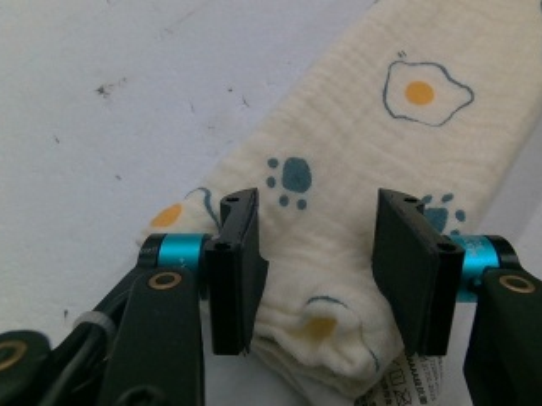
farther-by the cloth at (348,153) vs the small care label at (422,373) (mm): 34
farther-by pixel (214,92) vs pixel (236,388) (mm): 50
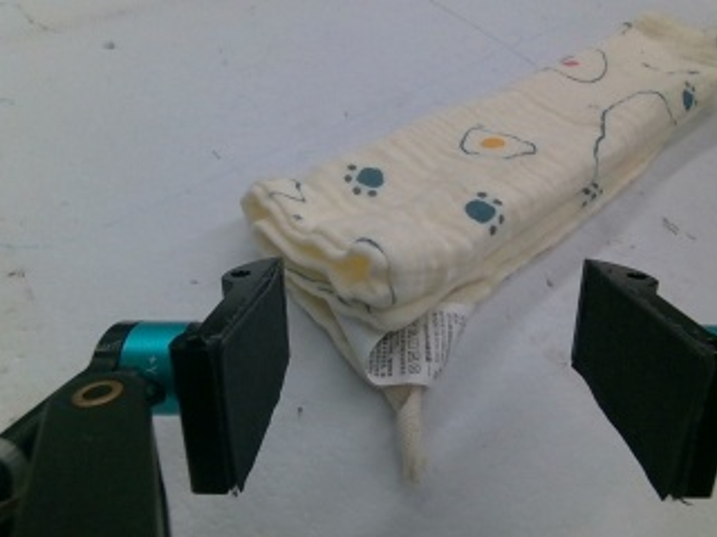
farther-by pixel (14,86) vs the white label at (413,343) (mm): 78
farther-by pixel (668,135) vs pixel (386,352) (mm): 87
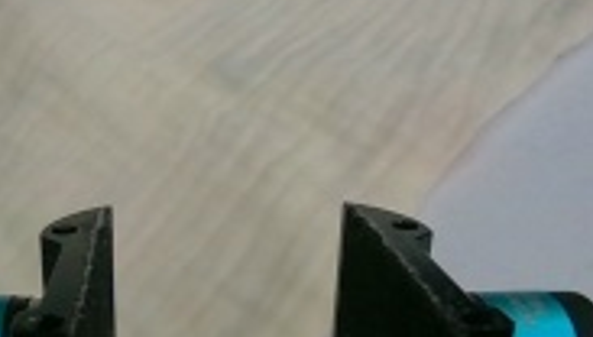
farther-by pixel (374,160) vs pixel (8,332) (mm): 145
